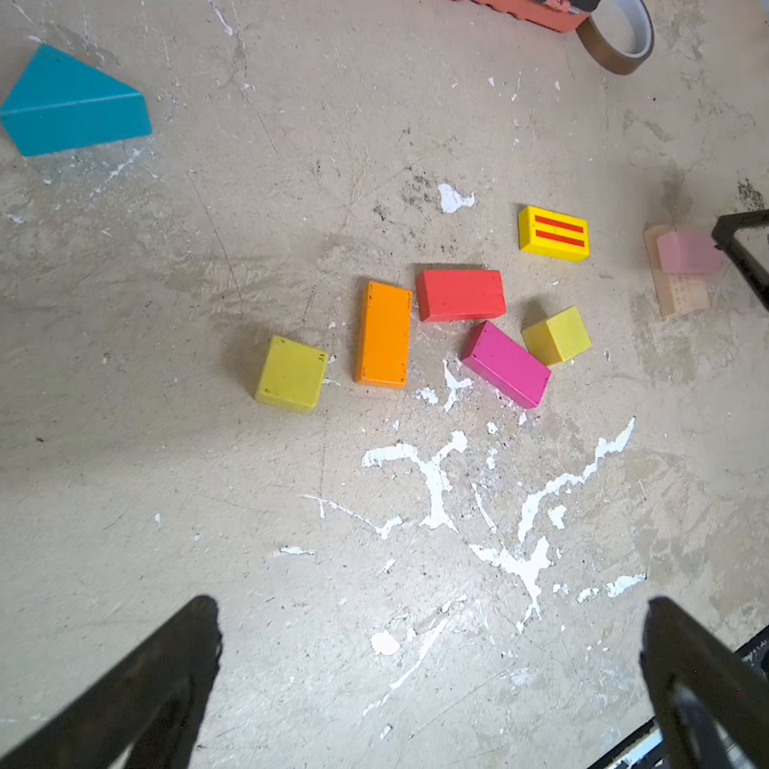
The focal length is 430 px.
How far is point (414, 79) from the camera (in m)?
0.315
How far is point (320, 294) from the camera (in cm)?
26.2
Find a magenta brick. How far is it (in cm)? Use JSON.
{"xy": [507, 366], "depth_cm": 29.2}
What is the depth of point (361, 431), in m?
0.259
